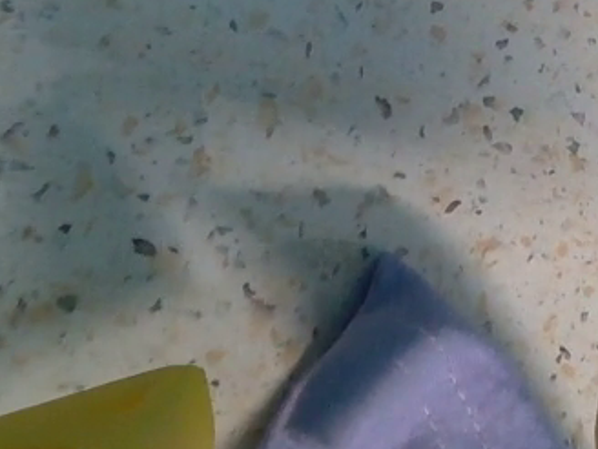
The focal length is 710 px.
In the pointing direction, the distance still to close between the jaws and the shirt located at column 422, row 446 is 0.018 m.
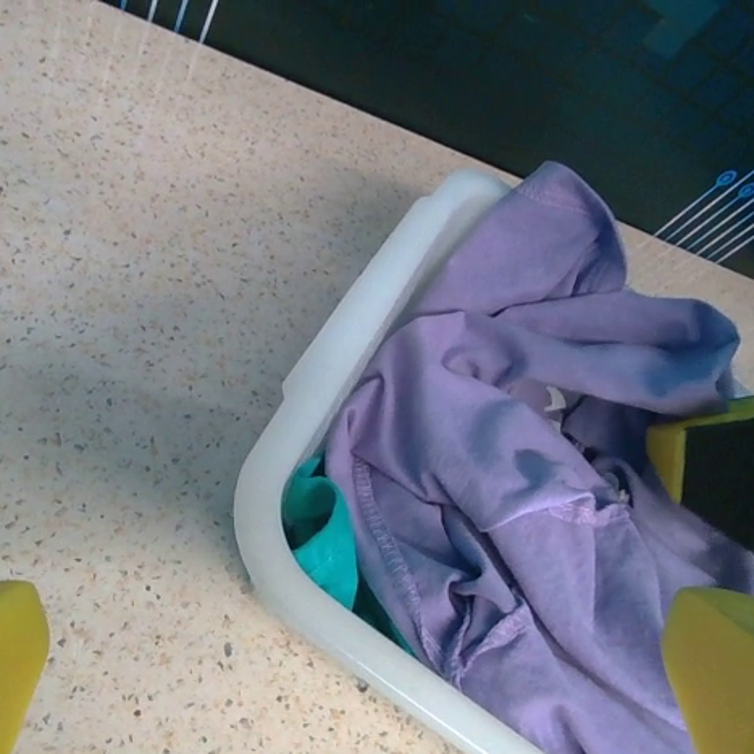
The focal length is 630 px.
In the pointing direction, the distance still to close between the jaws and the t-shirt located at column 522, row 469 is 0.141 m.
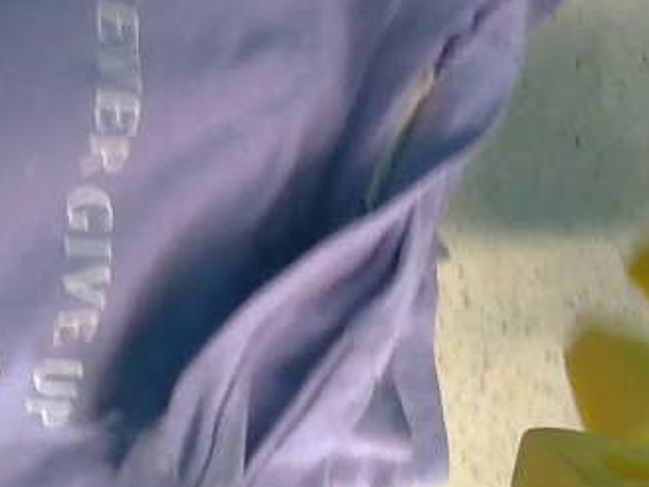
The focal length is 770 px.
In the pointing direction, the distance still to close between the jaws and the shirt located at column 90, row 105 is 0.089 m.
